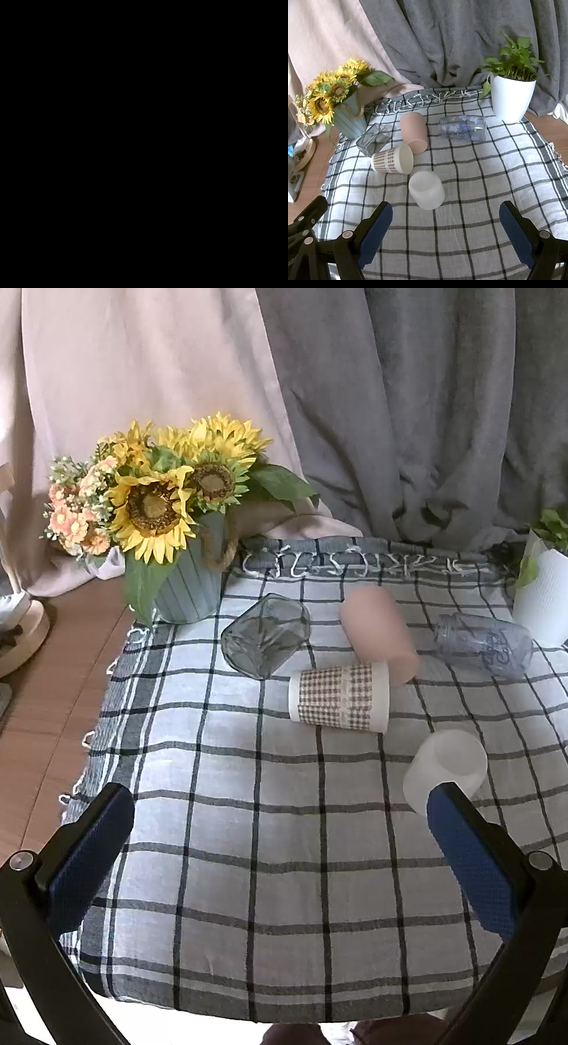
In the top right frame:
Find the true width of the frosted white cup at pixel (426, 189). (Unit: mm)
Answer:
~63mm
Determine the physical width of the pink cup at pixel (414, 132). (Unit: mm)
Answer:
~67mm
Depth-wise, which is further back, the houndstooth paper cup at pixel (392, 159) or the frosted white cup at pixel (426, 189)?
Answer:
the houndstooth paper cup
